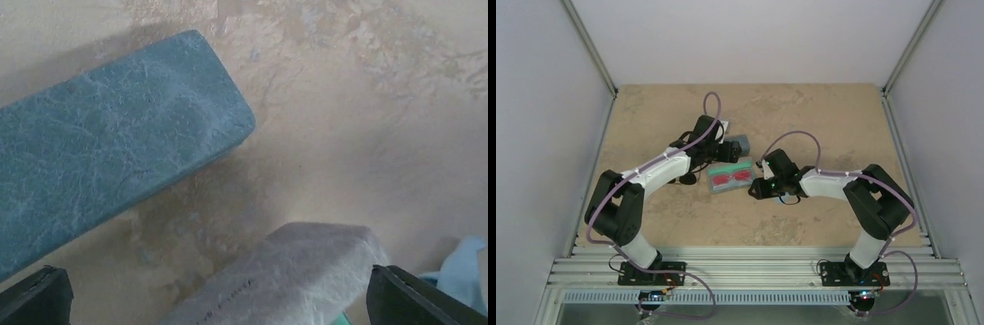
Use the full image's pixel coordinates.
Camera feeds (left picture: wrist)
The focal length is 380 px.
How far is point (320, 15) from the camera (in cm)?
27.5
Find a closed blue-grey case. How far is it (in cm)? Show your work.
Position in the image: (68, 163)
Edge pixels: (29, 96), (102, 222)
Apparent size = sqrt((102 - 29)^2 + (222 - 96)^2) = 146 px
Real size ≈ 6.5 cm
Depth = focal length * real size / apparent size = 380 * 6.5 / 146 = 16.9 cm
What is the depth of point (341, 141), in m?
0.25
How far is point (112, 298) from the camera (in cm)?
18.8
